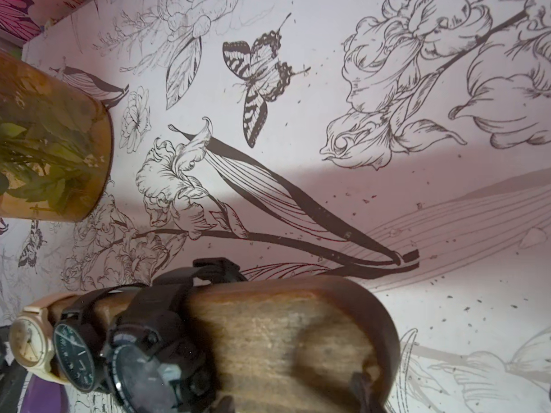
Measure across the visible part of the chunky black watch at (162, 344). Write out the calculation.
True size ≈ 4.3 cm
Edge pixels: (109, 330), (207, 356)
Apparent size = √((207 − 109)² + (356 − 330)²) = 101 px
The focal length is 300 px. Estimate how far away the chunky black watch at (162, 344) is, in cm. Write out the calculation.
Distance = focal length × true size / apparent size = 300 × 4.3 / 101 = 12.8 cm
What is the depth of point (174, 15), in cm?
30.0
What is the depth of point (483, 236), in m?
0.152
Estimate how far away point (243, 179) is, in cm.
23.7
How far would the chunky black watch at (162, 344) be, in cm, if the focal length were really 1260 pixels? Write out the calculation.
Distance = focal length × true size / apparent size = 1260 × 4.3 / 101 = 53.6 cm
